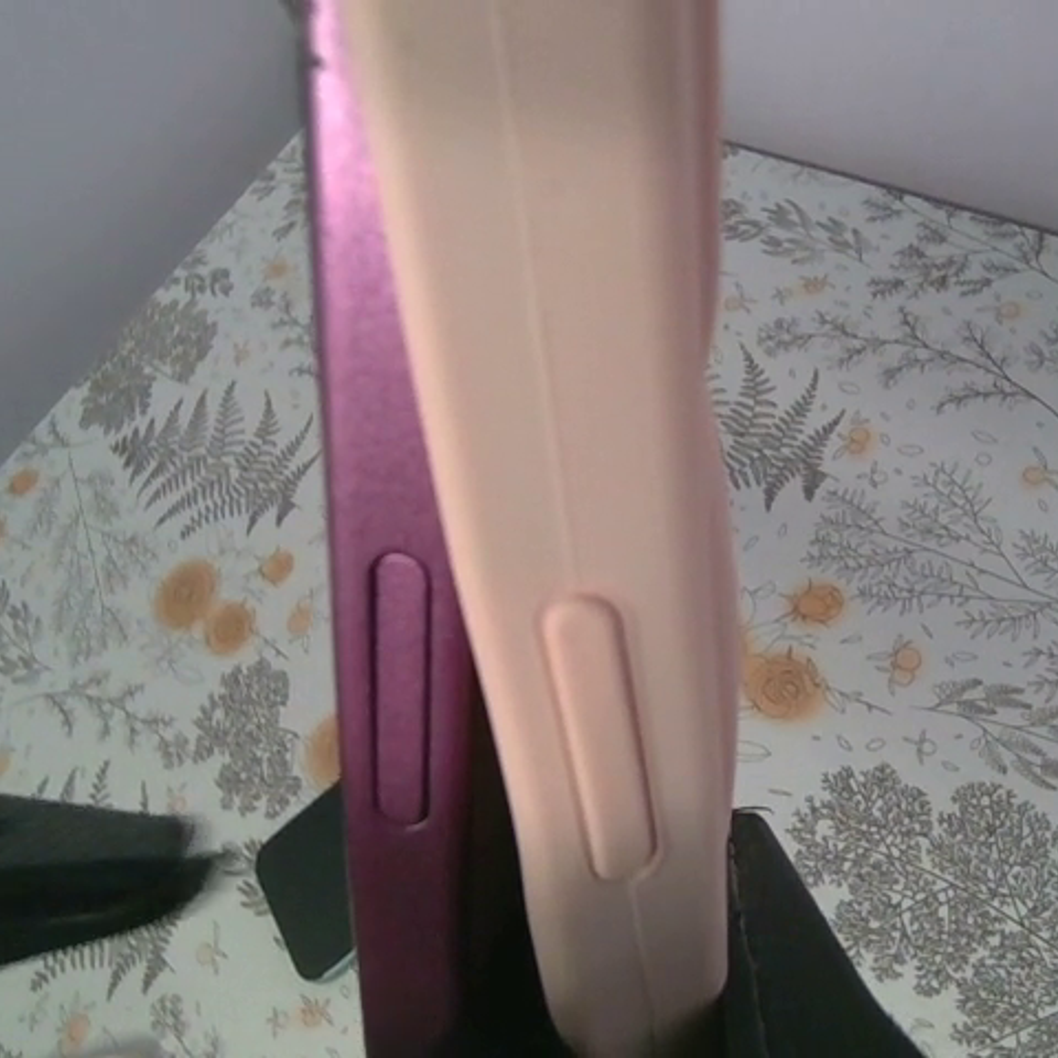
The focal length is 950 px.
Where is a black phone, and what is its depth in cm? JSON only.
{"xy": [300, 865], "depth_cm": 41.4}
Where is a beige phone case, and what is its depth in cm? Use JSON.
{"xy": [541, 100], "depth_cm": 3.3}
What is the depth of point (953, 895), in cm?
34.3
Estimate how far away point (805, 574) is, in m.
0.414
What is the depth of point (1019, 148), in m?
0.434
